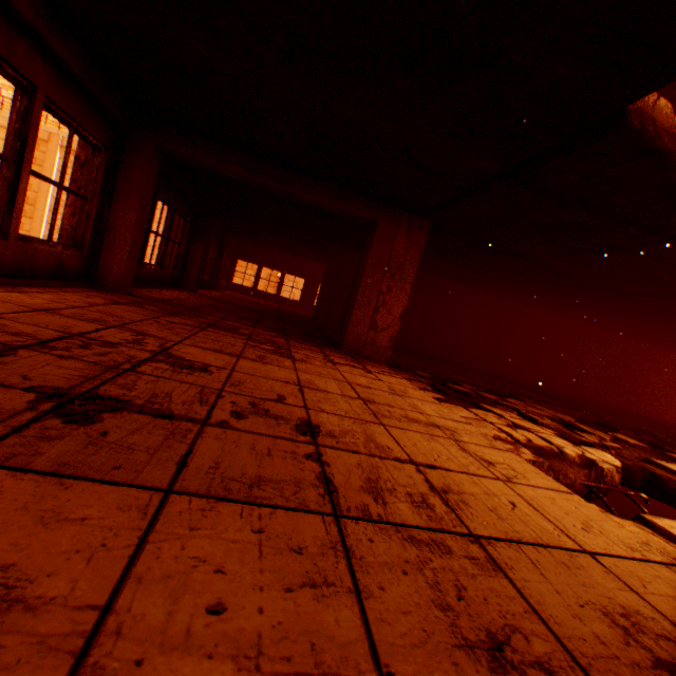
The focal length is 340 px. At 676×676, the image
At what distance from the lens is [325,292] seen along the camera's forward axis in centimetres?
1088

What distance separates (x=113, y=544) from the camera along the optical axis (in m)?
0.82

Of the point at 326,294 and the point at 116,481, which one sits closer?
the point at 116,481

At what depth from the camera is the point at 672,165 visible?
2.86 m

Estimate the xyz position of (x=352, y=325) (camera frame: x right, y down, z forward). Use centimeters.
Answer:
(26, -22, 605)

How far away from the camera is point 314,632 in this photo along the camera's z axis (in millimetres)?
740

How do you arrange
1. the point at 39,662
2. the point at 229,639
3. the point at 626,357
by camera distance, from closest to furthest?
the point at 39,662
the point at 229,639
the point at 626,357

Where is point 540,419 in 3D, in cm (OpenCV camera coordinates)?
(290, 117, 485)

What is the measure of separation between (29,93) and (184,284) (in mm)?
6934

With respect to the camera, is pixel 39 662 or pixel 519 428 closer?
pixel 39 662

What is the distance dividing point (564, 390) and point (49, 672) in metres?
15.7

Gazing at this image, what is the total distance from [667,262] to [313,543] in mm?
6669

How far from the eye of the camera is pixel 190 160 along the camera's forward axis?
17.6 feet

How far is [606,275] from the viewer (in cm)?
634

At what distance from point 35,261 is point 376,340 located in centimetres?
489

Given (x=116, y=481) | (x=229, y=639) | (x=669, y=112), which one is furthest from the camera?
(x=669, y=112)

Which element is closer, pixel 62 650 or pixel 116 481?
pixel 62 650

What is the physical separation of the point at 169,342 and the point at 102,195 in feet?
11.5

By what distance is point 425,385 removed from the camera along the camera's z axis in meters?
5.36

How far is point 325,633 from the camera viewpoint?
75cm

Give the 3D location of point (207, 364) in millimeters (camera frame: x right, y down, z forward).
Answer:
(-1018, 210, 2637)

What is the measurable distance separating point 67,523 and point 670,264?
7283mm

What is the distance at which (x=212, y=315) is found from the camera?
5.90 meters
